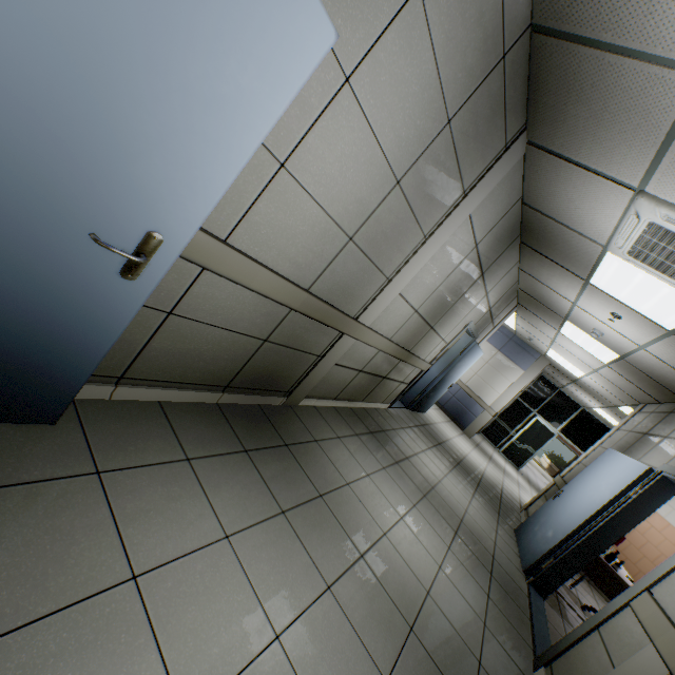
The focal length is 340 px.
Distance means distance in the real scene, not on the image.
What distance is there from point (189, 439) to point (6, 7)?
6.44ft

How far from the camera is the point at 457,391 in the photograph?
10.9m

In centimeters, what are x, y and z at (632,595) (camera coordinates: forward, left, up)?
(262, -229, -200)

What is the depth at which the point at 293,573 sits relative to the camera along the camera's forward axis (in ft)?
6.20

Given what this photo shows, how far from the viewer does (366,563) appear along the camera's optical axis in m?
2.39

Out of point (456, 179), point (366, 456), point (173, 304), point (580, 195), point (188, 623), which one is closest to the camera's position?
point (188, 623)

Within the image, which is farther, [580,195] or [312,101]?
[580,195]

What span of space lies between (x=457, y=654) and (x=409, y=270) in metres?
2.94

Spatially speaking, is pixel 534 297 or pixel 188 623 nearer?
pixel 188 623

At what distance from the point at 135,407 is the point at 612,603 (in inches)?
153

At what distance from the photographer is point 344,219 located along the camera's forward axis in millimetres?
2209

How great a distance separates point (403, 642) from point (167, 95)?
2.94 m

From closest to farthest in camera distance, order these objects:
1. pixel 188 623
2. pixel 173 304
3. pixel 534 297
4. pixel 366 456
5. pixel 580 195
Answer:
pixel 188 623, pixel 173 304, pixel 580 195, pixel 366 456, pixel 534 297

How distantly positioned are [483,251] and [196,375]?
11.7ft

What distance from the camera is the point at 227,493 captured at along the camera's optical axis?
2.01 metres

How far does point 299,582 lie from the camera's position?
6.11 feet

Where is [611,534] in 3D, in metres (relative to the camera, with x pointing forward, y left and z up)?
(3.96, -3.21, -2.31)

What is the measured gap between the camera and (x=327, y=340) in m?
3.15

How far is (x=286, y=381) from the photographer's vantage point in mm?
3182

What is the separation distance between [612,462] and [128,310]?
6185 mm

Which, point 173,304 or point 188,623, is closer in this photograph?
point 188,623

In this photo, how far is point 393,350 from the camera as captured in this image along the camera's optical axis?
14.3 ft

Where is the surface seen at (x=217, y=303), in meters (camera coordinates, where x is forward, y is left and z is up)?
(2.00, 0.71, 0.20)
